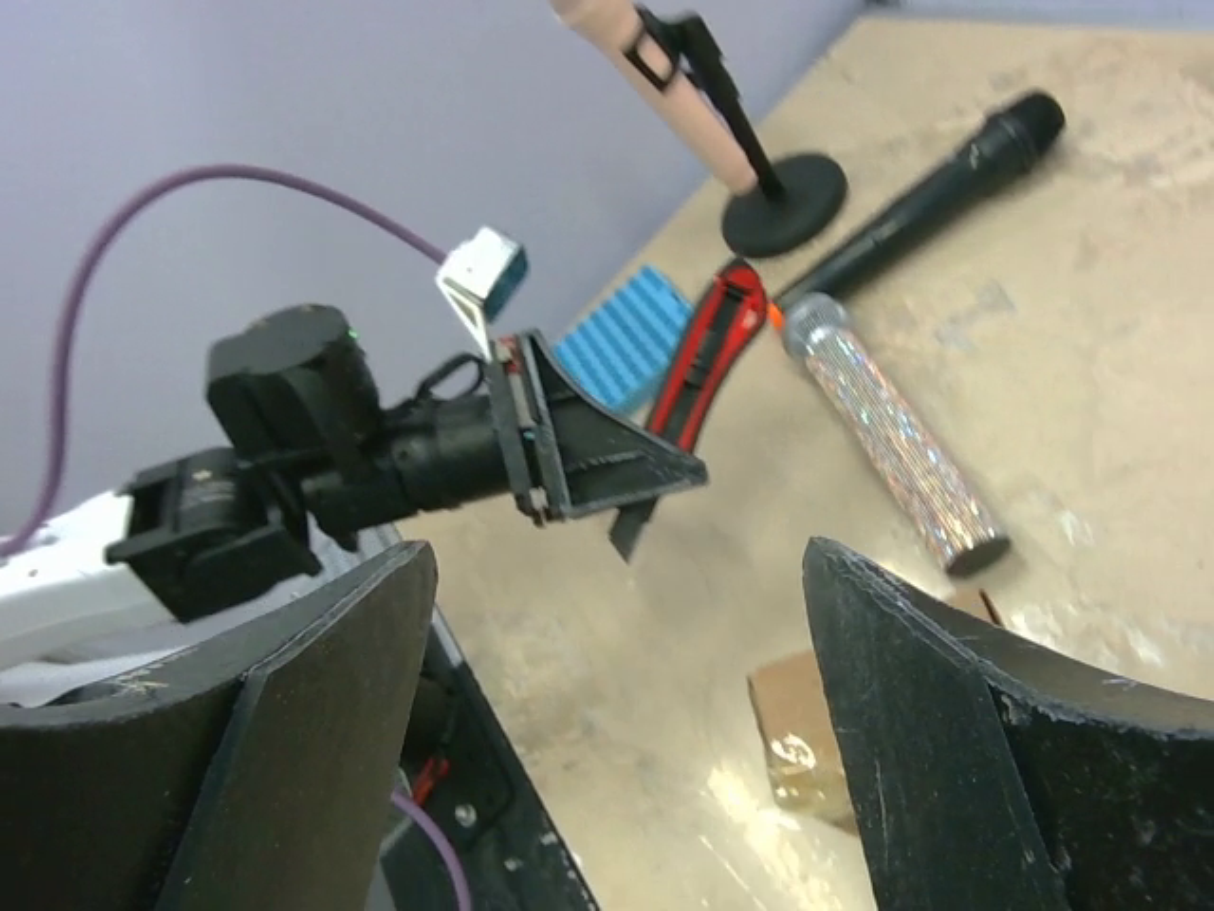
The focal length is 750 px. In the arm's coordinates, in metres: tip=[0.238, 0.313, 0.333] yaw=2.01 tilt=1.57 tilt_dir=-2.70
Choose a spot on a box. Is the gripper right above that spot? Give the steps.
Box: pixel (803, 758)
Where the gripper would land: (977, 856)
Error right in the image ~ -0.040 m
Error up in the image ~ 0.025 m
Image right, in the arm's axes = (cos(yaw), sin(yaw)) = (cos(2.01), sin(2.01)) = (-0.425, 0.905)
Image up, in the arm's axes = (-sin(yaw), cos(yaw)) = (-0.905, -0.425)
Move = error right * image right + error up * image up = -0.040 * (-0.425, 0.905) + 0.025 * (-0.905, -0.425) = (-0.006, -0.047) m
Target = tip + move = (0.238, 0.313) + (-0.006, -0.047) = (0.232, 0.266) m
Length of the move = sqrt((-0.006)**2 + (-0.047)**2) = 0.047 m
Lined up (within 0.02 m)? 0.047 >= 0.02, so no
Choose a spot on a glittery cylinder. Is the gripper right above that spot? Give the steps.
Glittery cylinder: pixel (962, 536)
Where the gripper would land: (977, 856)
Error right in the image ~ 0.044 m, ignoring height (the point only appears left of the landing spot because of the viewpoint)
Error up in the image ~ 0.142 m
Image right, in the arm's axes = (cos(yaw), sin(yaw)) = (cos(2.01), sin(2.01)) = (-0.425, 0.905)
Image up, in the arm's axes = (-sin(yaw), cos(yaw)) = (-0.905, -0.425)
Move = error right * image right + error up * image up = 0.044 * (-0.425, 0.905) + 0.142 * (-0.905, -0.425) = (-0.147, -0.021) m
Target = tip + move = (0.238, 0.313) + (-0.147, -0.021) = (0.091, 0.292) m
Length of the move = sqrt((-0.147)**2 + (-0.021)**2) = 0.148 m
Lined up (within 0.02 m)? 0.148 >= 0.02, so no
